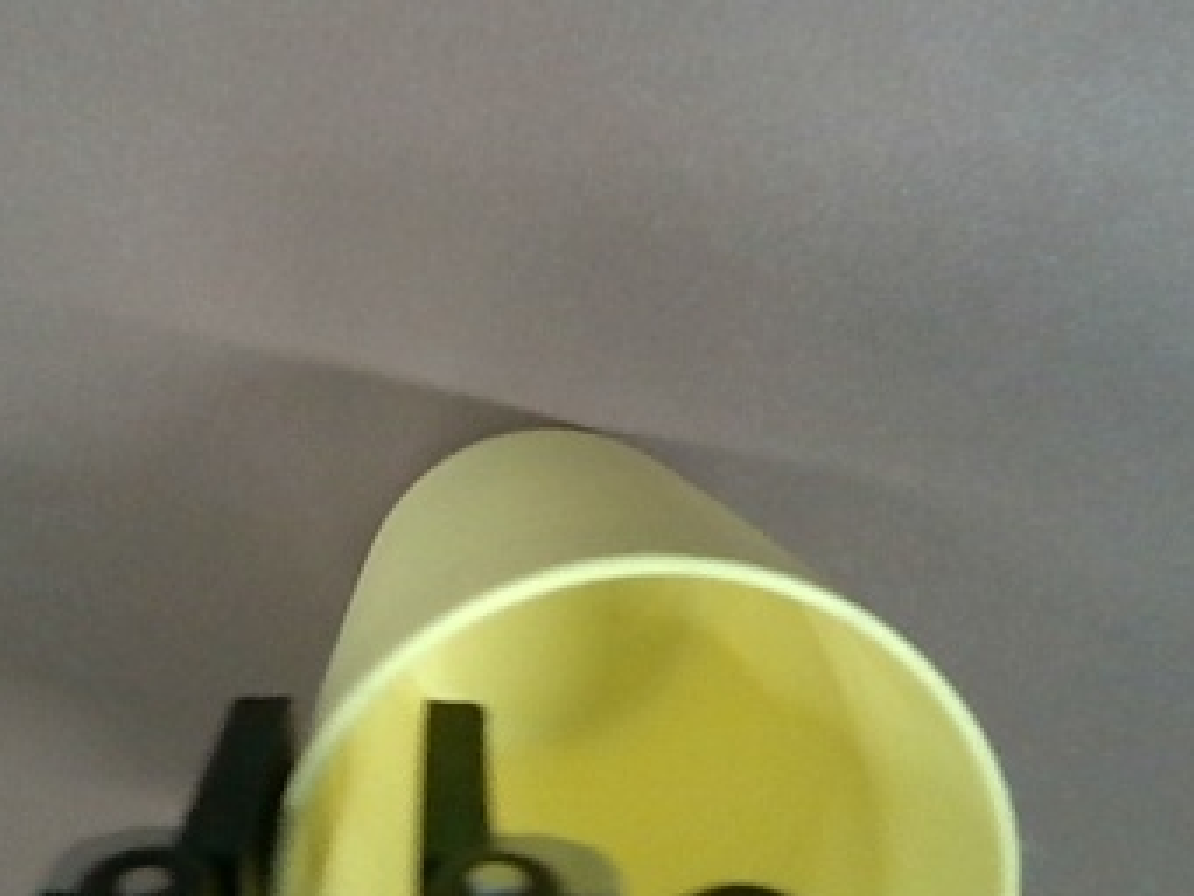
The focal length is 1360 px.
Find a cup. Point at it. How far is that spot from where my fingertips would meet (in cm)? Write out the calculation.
Where the fingertips would meet: pixel (353, 836), depth ≈ 16.4 cm
Cup: pixel (709, 747), depth ≈ 19.5 cm
Forward = object depth − fingertip depth = 19.5 − 16.4 = 3.1 cm
Right of the fingertips ≈ 4.9 cm
Down from the fingertips ≈ -0.1 cm
Distance = √(forward² + right² + down²) = √(3.1² + 4.9² + (-0.1)²) = 5.8 cm
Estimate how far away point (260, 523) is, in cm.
21.0
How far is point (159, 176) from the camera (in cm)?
19.8
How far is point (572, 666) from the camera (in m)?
0.213
